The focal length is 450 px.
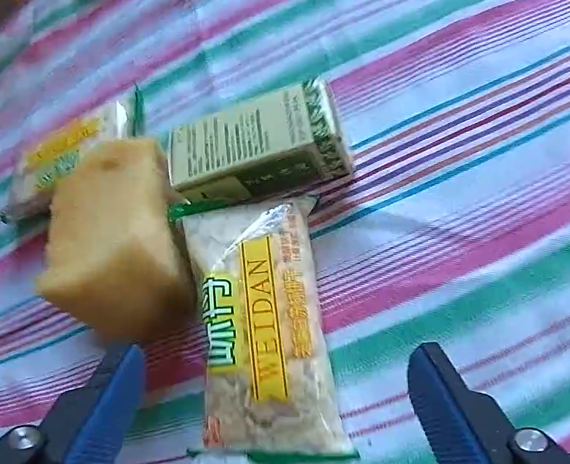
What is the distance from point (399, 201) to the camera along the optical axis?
0.568 ft

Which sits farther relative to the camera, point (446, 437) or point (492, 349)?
point (492, 349)

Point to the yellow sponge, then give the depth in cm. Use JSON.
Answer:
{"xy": [112, 256], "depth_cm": 15.4}

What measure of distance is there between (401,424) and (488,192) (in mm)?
91

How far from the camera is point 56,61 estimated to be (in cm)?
30.0

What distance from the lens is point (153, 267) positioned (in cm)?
16.0

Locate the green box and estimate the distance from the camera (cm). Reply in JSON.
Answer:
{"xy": [255, 146], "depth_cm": 16.8}

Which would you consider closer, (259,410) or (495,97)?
(259,410)

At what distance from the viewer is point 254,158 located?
0.168 meters

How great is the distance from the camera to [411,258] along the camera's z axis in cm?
16.3

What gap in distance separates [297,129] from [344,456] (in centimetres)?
11.7

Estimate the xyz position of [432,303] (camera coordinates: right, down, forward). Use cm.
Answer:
(5.3, 2.6, 15.5)

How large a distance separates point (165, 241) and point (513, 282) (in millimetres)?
131

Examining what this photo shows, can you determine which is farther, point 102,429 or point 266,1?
point 266,1

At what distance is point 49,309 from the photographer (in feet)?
0.726

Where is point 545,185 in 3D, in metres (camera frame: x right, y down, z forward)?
(0.100, -0.018, 0.152)

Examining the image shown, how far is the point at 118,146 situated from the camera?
18.9 centimetres

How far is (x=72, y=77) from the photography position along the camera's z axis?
28.6 cm

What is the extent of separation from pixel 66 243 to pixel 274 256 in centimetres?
8.5

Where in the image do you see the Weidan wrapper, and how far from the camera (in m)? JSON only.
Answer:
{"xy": [269, 337], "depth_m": 0.146}
